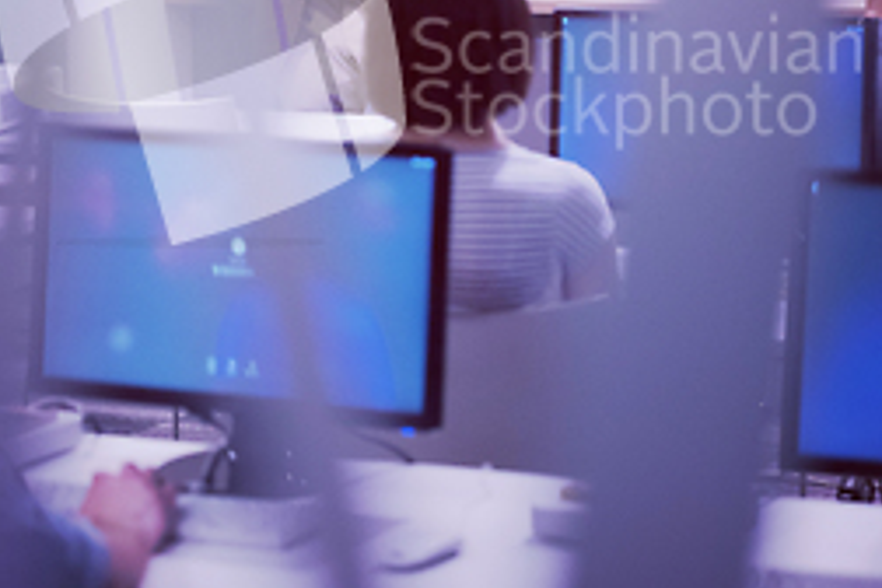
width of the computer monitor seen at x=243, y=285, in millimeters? Somewhere near 528 millimeters.
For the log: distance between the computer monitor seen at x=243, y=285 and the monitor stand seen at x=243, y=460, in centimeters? 26.7 centimeters
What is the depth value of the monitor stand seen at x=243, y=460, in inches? Roughly 132.3 inches.
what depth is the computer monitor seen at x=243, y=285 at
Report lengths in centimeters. It's roughly 354.0 centimeters from the lens.
